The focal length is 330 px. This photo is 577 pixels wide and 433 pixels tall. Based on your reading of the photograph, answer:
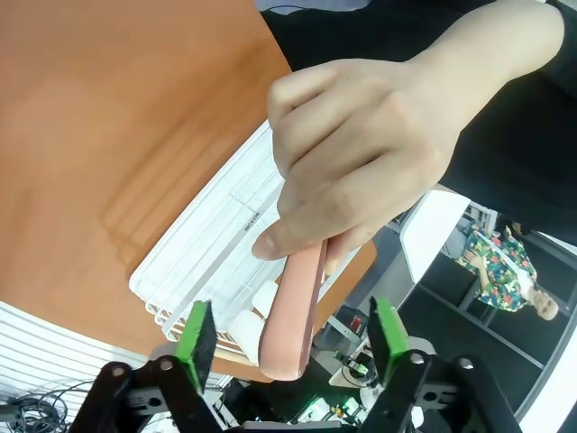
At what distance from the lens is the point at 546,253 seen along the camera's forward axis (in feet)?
13.83

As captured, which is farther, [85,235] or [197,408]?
[85,235]

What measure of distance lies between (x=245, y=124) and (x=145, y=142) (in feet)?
0.57

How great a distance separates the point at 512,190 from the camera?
0.45 metres

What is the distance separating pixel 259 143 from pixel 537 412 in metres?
4.56

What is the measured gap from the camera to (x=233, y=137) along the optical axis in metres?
0.53

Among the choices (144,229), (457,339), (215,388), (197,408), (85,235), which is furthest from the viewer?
(457,339)

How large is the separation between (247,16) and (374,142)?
1.323 feet

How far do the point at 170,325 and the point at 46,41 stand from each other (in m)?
0.41

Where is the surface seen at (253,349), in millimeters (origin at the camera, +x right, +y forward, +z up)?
(-68, 623, -257)

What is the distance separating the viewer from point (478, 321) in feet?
13.54

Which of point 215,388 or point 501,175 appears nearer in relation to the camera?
point 501,175

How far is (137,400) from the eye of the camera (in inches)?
3.72

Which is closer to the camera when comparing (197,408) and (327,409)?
(197,408)

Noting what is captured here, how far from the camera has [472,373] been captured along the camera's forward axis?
95 mm

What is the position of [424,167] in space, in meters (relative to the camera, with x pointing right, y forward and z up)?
(0.070, 0.155, 0.028)

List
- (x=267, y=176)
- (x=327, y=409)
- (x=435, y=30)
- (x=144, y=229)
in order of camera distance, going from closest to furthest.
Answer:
(x=435, y=30), (x=144, y=229), (x=267, y=176), (x=327, y=409)

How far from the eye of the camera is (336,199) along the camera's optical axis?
0.15 meters

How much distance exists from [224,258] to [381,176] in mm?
336

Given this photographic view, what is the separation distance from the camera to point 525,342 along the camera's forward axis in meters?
3.53

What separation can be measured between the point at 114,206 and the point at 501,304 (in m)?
2.27

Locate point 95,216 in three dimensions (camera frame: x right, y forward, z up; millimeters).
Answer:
(-280, 419, 7)

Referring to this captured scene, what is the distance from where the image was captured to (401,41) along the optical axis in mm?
418
